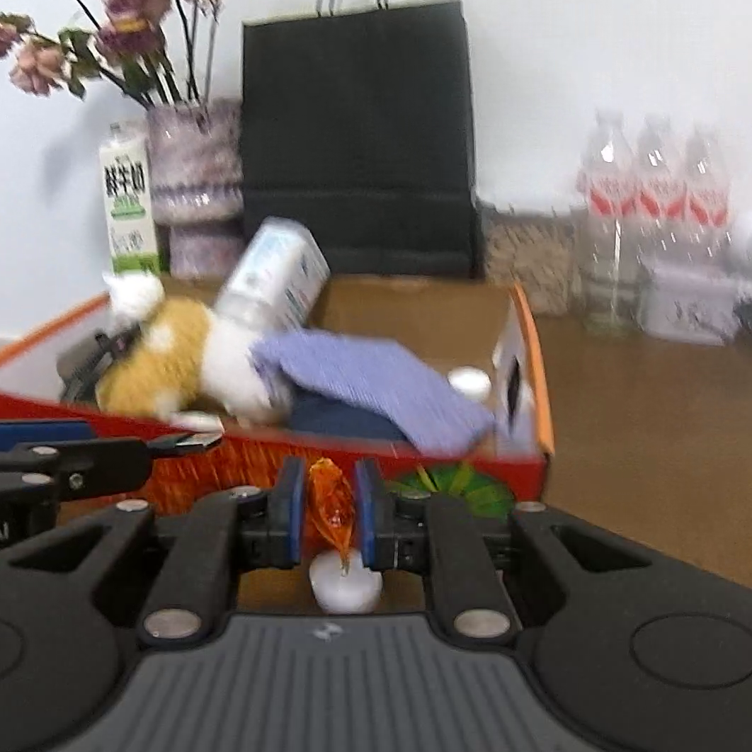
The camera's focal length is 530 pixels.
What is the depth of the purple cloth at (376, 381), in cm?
33.5
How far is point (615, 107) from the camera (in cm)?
50.5
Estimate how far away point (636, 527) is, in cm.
23.1
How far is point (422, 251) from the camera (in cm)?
53.3
